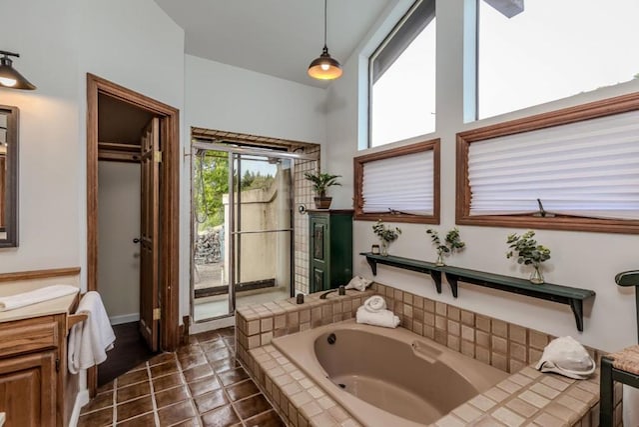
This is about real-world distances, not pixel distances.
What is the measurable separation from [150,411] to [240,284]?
175 cm

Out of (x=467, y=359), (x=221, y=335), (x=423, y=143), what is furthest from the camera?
(x=221, y=335)

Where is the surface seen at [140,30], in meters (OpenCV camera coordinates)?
(-1.44, -1.47, 2.38)

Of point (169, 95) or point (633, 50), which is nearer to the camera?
point (633, 50)

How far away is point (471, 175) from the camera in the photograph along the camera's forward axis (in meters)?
2.24

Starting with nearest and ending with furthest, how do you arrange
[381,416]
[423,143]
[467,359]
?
[381,416]
[467,359]
[423,143]

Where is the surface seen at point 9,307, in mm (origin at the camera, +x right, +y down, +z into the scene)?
(-1589, 481, 1518)

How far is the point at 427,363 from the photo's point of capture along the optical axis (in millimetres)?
2172

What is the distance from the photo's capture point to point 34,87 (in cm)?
171

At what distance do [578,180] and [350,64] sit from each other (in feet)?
8.46

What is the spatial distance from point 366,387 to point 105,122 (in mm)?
3591

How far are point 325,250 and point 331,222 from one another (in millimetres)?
309

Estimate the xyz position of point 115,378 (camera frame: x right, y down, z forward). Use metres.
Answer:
(-1.60, 1.29, 2.32)

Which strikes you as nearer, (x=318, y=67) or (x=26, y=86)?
(x=26, y=86)

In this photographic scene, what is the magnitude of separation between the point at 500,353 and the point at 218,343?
2441 millimetres

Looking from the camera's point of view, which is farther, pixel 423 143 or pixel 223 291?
pixel 223 291

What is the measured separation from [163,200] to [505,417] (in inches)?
114

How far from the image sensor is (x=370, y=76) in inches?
133

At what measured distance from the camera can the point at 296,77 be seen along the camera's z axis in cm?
359

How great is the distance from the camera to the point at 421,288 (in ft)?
8.53

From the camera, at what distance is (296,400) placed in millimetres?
1651

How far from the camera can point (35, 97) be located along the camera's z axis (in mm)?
1840

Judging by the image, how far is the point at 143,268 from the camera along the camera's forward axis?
3154 mm
